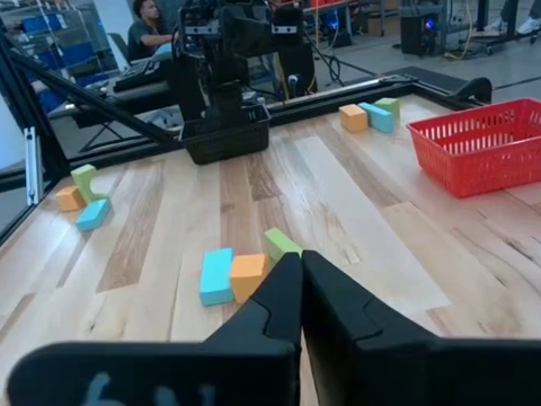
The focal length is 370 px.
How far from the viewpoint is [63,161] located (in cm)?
70.1

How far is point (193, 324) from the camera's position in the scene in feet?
0.99

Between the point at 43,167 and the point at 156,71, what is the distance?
53.4cm

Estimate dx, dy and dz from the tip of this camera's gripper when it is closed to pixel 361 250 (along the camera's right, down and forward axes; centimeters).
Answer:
(7.6, 2.6, 23.4)

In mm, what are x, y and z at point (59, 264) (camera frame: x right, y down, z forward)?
(-254, 74, 430)

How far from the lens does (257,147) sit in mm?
605

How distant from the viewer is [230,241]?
1.315 ft

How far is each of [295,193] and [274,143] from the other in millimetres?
195

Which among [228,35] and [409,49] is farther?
[409,49]

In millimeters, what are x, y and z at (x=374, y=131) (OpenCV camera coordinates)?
(170, -117, 595)

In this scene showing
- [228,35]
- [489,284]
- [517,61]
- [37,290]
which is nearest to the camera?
[489,284]

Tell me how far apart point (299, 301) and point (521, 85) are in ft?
11.91

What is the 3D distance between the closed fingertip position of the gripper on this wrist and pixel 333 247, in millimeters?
253

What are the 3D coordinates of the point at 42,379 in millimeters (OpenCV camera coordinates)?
(-22, 17, 35)

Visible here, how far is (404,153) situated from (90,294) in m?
0.42

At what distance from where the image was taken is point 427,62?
13.374ft

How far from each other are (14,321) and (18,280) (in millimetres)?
83

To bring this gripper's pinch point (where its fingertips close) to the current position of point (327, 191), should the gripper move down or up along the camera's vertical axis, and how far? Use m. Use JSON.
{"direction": "up", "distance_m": 0.034}

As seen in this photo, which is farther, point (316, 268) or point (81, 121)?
point (81, 121)

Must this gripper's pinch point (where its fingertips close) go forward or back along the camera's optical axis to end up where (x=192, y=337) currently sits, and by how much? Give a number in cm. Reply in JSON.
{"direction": "forward", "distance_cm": 18.1}

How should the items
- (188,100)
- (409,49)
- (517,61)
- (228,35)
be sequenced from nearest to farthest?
(228,35)
(188,100)
(517,61)
(409,49)

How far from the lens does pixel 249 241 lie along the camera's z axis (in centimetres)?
39.3

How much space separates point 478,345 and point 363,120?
610 millimetres

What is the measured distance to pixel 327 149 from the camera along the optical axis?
0.57 metres

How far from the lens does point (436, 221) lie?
0.36 m

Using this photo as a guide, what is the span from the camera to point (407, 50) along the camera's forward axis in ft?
15.40

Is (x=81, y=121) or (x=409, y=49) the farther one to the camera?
(x=409, y=49)
